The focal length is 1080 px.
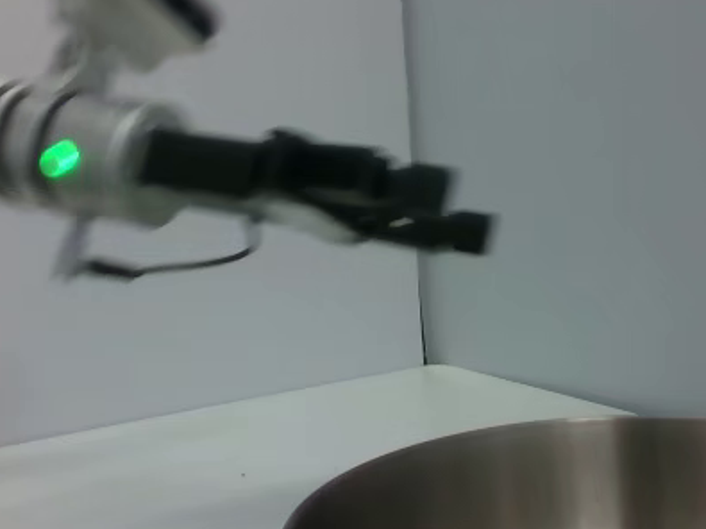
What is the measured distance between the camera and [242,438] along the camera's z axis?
0.817m

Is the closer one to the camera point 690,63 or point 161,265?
point 690,63

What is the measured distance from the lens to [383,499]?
40.9cm

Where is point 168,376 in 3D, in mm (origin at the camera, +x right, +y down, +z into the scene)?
(-157, 95, 921)

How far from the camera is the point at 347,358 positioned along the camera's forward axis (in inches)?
39.37

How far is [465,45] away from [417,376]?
0.301 m

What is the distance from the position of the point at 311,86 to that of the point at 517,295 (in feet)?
0.845

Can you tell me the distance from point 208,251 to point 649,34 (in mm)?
404

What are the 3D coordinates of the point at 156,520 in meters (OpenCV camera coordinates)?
(-0.117, 0.153, 0.643)

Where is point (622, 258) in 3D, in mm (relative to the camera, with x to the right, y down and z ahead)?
(196, -4, 783)

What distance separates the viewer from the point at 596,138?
2.597 feet

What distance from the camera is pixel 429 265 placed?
1019mm

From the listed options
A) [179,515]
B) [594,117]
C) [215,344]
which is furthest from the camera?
[215,344]

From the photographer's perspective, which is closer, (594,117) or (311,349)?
(594,117)

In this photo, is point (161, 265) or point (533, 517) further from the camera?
point (161, 265)

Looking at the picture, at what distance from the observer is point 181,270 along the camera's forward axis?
0.917 meters

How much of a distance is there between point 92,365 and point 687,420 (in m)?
0.578

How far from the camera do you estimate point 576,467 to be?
43.6cm

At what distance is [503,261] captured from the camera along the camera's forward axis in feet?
3.002

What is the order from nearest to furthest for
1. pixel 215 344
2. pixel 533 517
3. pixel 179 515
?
pixel 533 517
pixel 179 515
pixel 215 344

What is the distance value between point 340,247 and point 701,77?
1.266 ft

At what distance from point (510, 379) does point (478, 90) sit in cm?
24.9

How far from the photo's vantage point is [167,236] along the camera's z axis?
91.0 cm
